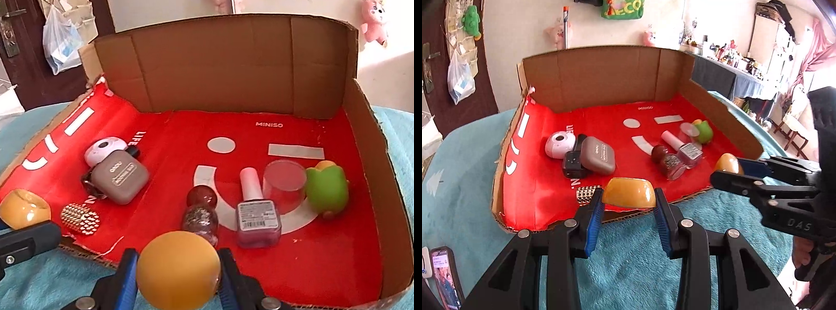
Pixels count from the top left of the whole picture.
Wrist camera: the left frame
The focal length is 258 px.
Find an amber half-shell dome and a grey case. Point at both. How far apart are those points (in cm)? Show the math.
Amber half-shell dome: pixel (178, 277), depth ≈ 10.2 cm
Grey case: pixel (119, 180), depth ≈ 24.7 cm
Offset in the image plane ≈ 7.3 cm
Depth offset = 24.7 - 10.2 = 14.5 cm
Total distance = sqrt(offset in the image plane^2 + depth offset^2) = sqrt(7.3^2 + 14.5^2) = 16.2 cm
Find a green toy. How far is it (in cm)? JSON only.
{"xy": [327, 188], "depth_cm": 18.4}
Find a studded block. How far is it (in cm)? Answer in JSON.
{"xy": [81, 220], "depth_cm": 22.4}
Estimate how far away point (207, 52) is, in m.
0.295
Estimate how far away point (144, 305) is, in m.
0.182
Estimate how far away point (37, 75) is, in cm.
88.4
